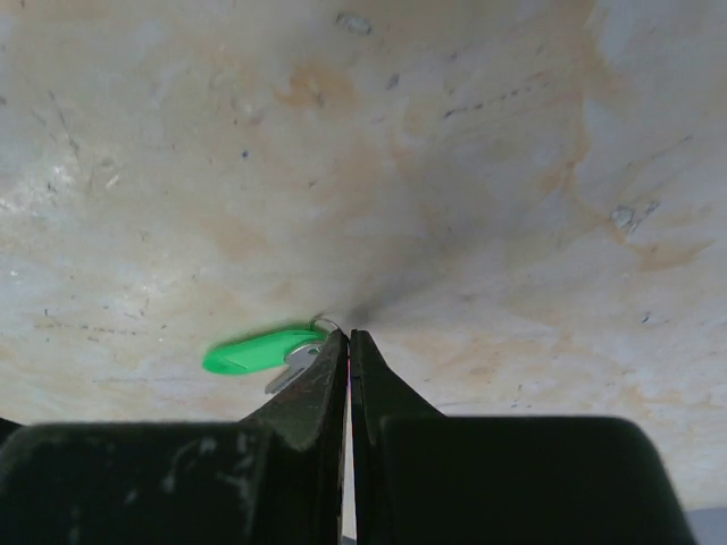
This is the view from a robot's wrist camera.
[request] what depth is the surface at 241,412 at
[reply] roughly 0.208 meters
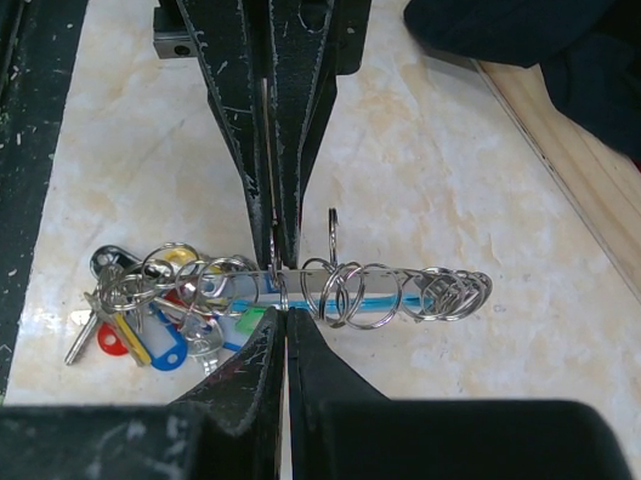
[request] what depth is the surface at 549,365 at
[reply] roughly 0.355 meters
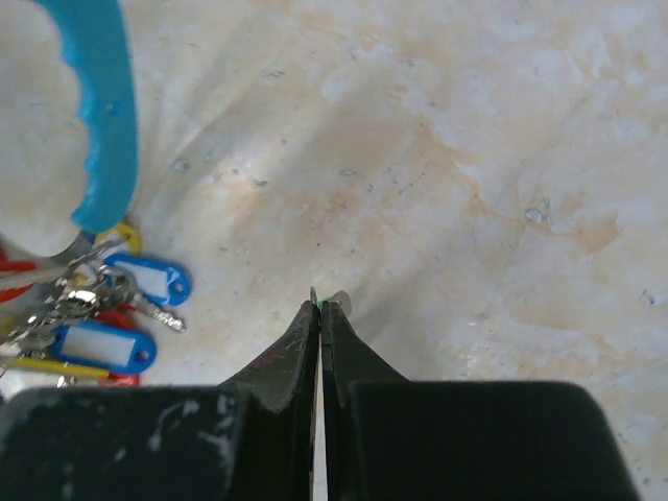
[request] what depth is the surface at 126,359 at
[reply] roughly 0.203 meters
